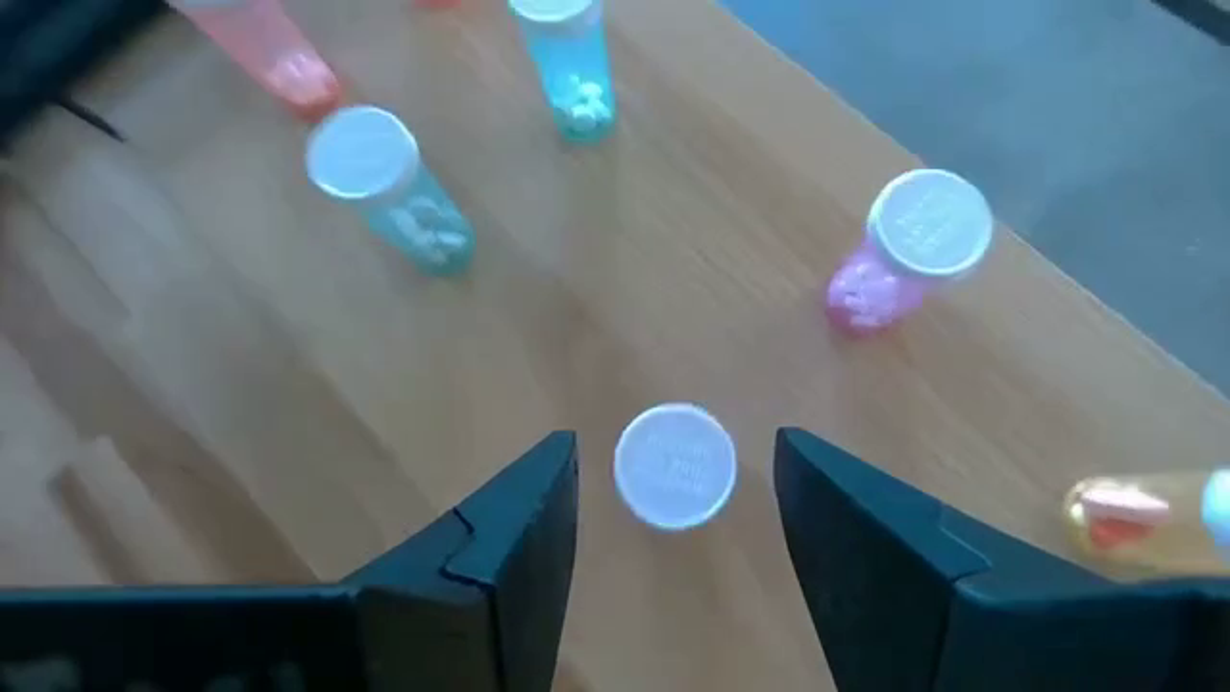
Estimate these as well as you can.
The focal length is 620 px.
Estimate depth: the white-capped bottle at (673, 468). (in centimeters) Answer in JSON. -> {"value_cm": 13.3}
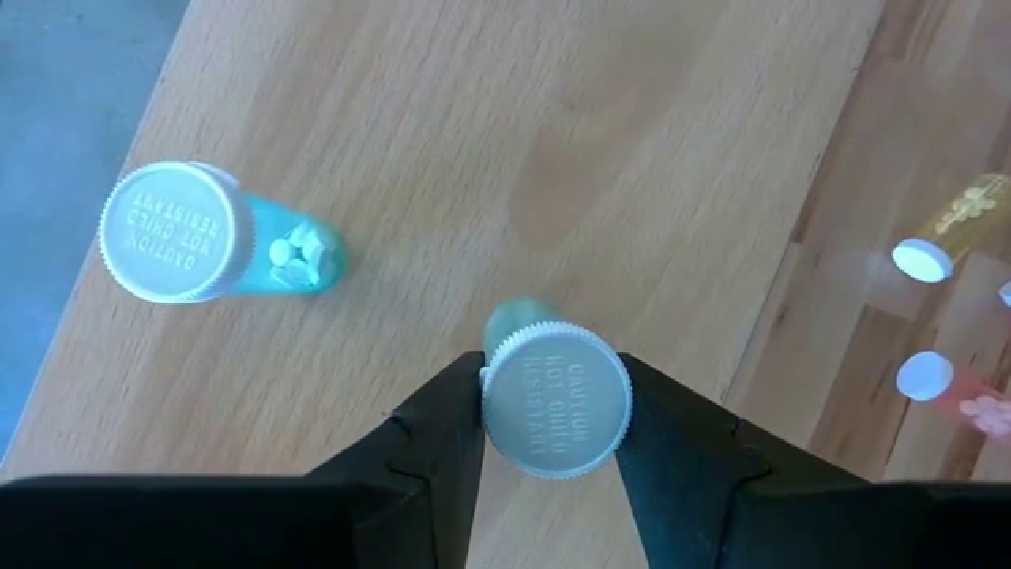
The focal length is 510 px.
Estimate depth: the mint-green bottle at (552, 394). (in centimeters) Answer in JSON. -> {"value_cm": 8.9}
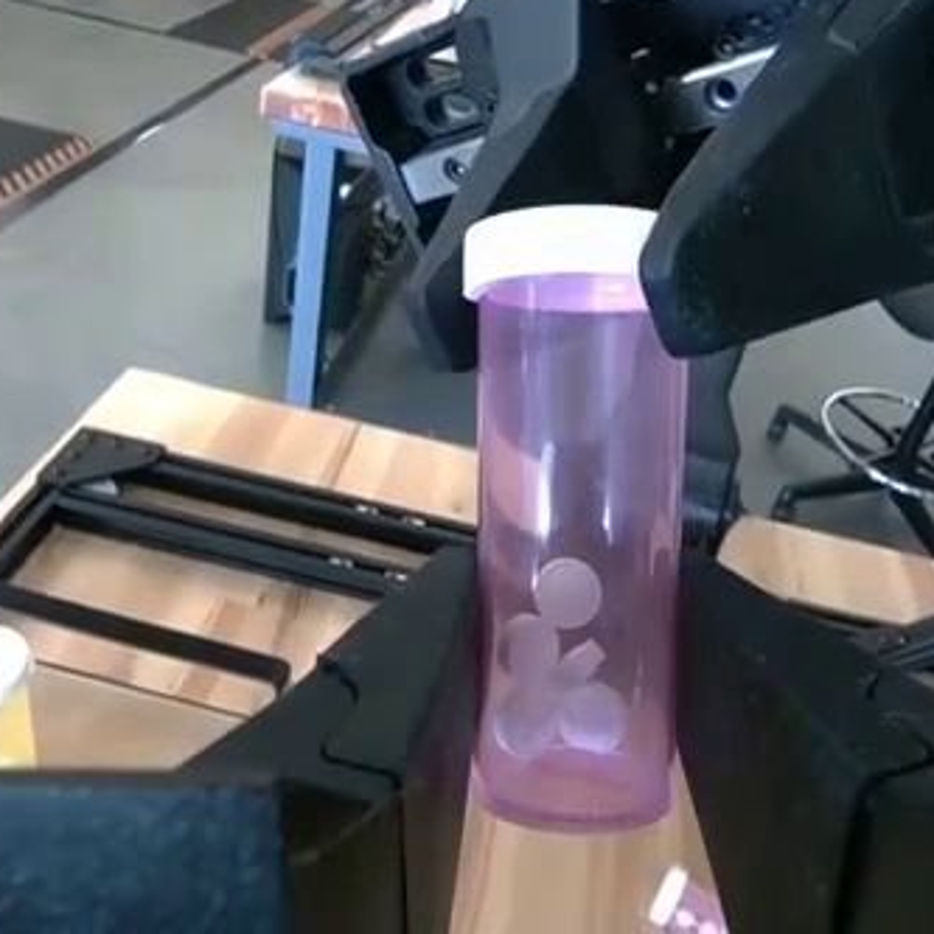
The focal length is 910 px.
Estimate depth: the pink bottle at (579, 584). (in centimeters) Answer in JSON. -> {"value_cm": 9.6}
